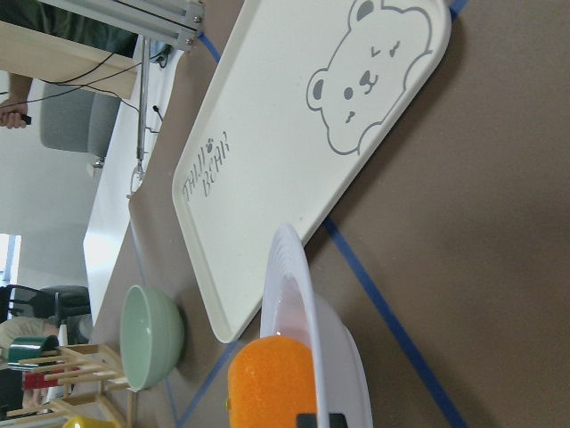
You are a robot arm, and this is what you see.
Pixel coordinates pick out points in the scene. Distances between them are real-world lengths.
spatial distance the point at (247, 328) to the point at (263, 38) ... 304 mm
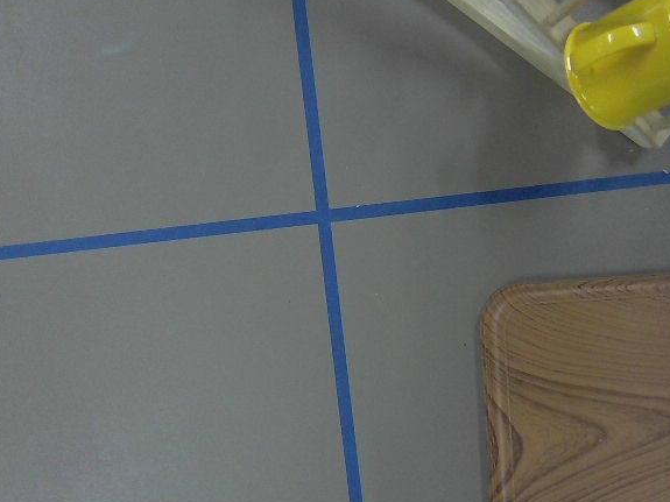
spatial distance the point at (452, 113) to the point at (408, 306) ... 151 mm
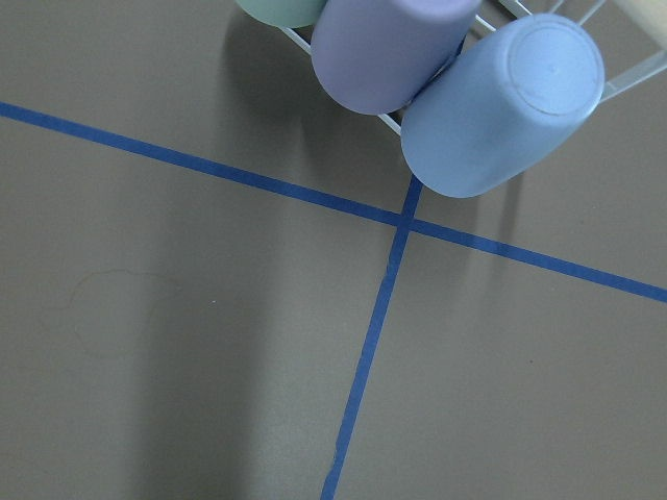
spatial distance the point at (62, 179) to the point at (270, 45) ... 185 mm
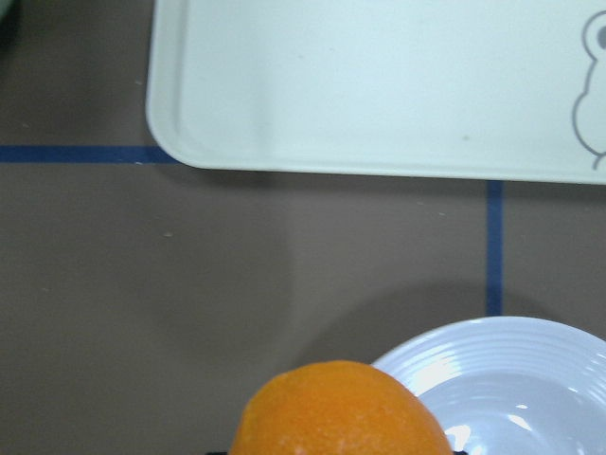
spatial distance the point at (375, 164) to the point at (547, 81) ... 117 mm
